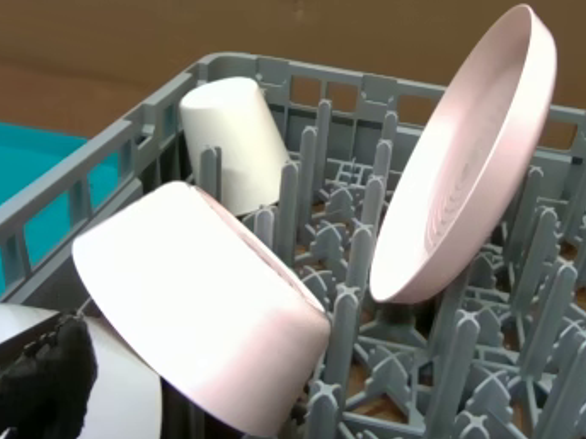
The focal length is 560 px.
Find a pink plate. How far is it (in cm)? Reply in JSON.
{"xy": [482, 131], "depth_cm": 35.4}
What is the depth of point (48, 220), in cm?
40.1
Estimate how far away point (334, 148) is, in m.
0.499
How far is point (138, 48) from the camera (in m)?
0.642
